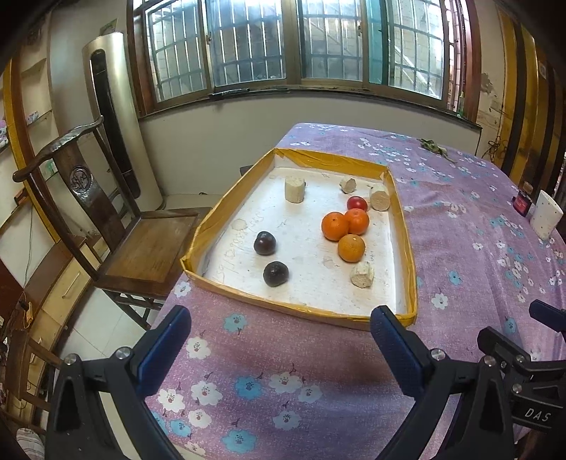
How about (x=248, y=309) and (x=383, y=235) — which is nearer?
(x=248, y=309)

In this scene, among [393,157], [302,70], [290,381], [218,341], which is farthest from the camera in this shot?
[302,70]

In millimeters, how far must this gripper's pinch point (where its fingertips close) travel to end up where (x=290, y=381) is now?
82

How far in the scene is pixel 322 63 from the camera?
1.093 metres

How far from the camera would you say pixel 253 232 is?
0.282 meters

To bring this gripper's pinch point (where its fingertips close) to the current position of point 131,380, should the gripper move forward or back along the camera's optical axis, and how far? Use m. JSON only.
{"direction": "back", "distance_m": 0.080}

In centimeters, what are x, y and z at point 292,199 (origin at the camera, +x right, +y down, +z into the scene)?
(2.0, -6.8, 32.6)

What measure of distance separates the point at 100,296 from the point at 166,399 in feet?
4.846

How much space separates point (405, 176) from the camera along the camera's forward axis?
1.326 ft

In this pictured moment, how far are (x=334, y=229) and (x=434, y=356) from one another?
201mm

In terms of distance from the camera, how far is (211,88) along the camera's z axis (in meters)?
1.273

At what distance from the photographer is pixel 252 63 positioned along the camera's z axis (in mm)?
1211

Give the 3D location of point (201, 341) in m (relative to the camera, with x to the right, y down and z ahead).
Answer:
(-0.073, 0.091, 0.180)

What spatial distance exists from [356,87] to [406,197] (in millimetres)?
1250

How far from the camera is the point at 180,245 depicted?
2.278ft

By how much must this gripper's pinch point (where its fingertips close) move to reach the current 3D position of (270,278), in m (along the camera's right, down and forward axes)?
(-0.008, -0.001, 0.082)

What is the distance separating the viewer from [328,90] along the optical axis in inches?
42.96

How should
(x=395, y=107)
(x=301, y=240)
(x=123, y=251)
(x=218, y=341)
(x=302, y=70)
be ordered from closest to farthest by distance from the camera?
(x=218, y=341) → (x=301, y=240) → (x=123, y=251) → (x=395, y=107) → (x=302, y=70)

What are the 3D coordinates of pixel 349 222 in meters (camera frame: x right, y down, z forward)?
(0.089, -0.027, 0.266)

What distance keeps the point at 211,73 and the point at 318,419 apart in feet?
6.009

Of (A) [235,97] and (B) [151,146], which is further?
(B) [151,146]

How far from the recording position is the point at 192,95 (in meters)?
1.325

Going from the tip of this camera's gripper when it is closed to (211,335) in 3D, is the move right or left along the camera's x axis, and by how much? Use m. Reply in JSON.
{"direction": "left", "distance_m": 0.064}

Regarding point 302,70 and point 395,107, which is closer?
point 395,107

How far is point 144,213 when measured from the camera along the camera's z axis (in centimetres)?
85.9

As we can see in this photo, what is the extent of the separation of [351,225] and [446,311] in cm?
16.1

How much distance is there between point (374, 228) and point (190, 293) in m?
0.253
